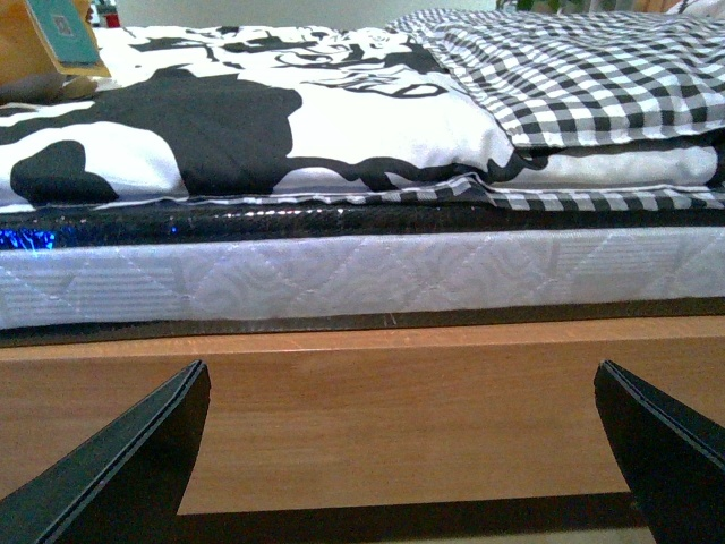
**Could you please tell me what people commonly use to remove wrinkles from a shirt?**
A clothes iron

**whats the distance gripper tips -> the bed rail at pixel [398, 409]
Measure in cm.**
22.6 centimeters

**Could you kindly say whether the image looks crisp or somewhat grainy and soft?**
Somewhat grainy and soft

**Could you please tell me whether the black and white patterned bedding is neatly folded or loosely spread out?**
Loosely spread out

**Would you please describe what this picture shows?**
A bed with a wooden side panel, a white quilted mattress and black and white patterned bedding is seen from the side, with two dark gripper fingers at the lower edges.

